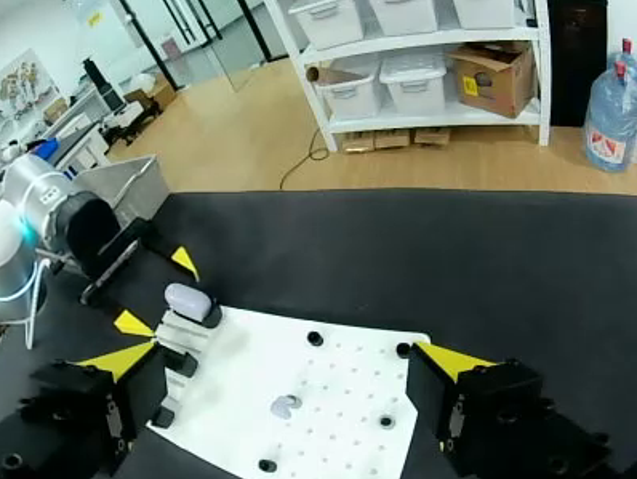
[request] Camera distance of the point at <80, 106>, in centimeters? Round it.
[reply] Approx. 323 centimeters
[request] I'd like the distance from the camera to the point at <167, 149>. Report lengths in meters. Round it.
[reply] Approx. 2.73 meters
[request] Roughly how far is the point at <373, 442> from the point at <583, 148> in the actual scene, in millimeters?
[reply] Approx. 1725 millimeters
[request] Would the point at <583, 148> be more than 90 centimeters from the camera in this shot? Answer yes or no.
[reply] Yes
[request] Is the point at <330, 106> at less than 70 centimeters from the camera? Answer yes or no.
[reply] No
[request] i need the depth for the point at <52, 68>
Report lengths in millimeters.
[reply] Approx. 3019 millimeters
